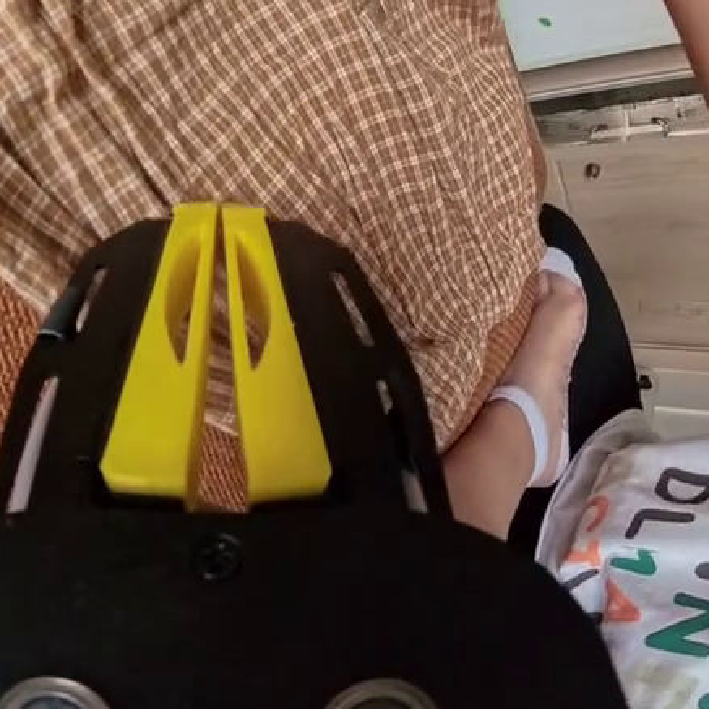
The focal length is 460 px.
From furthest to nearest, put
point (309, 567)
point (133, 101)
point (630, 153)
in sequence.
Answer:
1. point (630, 153)
2. point (133, 101)
3. point (309, 567)

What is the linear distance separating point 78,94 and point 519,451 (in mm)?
623

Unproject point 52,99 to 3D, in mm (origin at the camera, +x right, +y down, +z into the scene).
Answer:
(-138, -113, 155)

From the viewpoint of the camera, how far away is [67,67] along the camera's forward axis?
0.508ft

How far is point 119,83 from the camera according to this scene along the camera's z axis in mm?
182

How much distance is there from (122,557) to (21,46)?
21.9 cm

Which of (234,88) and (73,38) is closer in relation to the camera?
(73,38)

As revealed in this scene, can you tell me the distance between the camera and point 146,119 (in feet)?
0.662

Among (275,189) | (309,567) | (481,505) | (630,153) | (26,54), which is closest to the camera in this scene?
(309,567)

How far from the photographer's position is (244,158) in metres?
0.258

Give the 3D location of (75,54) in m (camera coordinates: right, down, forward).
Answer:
(-0.129, -0.139, 0.154)

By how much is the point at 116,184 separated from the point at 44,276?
0.216 ft

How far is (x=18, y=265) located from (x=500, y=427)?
0.594 metres

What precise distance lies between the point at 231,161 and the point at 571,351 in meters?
0.632

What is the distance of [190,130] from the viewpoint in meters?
0.227

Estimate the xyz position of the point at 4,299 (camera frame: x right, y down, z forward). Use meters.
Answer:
(-0.167, -0.017, 0.177)

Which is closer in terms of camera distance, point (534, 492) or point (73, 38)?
point (73, 38)

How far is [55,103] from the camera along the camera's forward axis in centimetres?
15.7

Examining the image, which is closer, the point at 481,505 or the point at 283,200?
the point at 283,200

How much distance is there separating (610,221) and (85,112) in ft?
6.555

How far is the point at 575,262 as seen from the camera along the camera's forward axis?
76.4 centimetres

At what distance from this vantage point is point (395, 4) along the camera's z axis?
1.063ft

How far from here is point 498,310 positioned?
1.625ft
